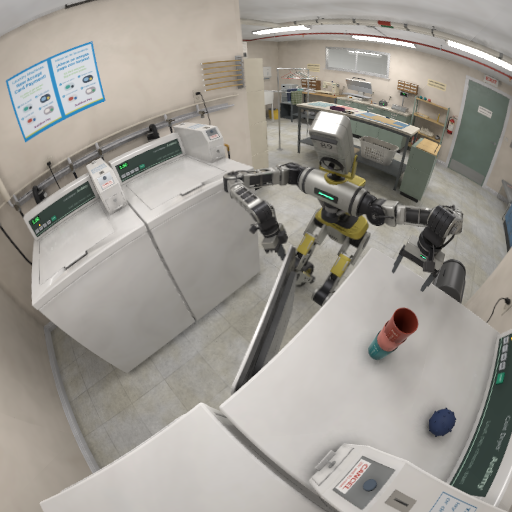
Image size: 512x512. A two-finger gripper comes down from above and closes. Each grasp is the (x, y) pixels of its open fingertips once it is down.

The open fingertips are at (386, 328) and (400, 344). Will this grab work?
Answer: No

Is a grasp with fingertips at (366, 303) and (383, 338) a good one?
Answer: No

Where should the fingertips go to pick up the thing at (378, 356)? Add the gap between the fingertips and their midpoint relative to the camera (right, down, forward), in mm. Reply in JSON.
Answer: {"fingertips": [[380, 321], [403, 347]], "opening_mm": 75, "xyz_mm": [269, 156, 381]}

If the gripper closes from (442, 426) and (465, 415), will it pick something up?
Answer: No

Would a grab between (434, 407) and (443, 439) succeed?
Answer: Yes

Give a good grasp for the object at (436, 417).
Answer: [[439, 405], [440, 440]]

